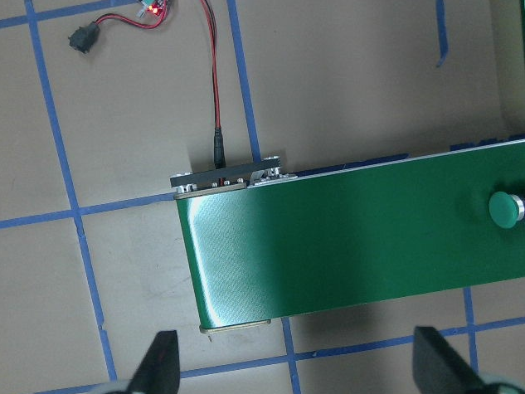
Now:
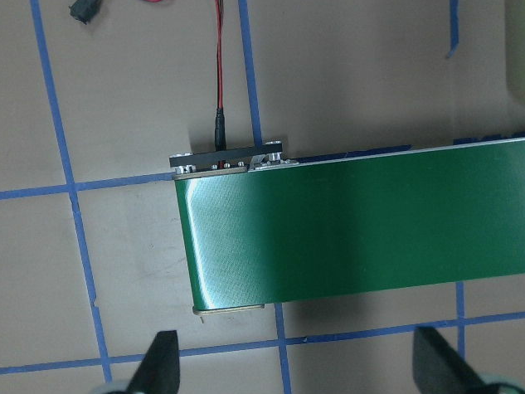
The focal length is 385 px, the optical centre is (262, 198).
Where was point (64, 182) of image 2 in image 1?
[68, 208]
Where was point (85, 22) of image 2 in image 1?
[83, 52]
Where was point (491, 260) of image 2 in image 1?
[496, 263]
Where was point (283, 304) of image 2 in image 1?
[290, 319]
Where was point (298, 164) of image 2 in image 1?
[296, 178]
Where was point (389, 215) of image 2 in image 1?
[390, 223]
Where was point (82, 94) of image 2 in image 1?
[83, 120]
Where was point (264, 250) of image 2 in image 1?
[268, 264]
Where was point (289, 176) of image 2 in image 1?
[289, 190]
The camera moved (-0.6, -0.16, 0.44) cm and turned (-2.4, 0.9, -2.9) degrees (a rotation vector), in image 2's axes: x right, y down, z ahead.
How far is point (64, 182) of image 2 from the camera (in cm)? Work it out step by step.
In image 1: (68, 208)
Lens distortion: small
Corrected for the turn = (68, 208) rotated by (2.4, -0.9, 2.9) degrees = (60, 182)
Disparity in x = 60 − 64 = -4 px, too small to triangulate
Depth ≈ 47.8 cm
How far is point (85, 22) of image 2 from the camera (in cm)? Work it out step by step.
In image 1: (83, 52)
Lens distortion: small
Corrected for the turn = (83, 52) rotated by (2.4, -0.9, 2.9) degrees = (81, 23)
Disparity in x = 81 − 85 = -4 px, too small to triangulate
Depth ≈ 44.3 cm
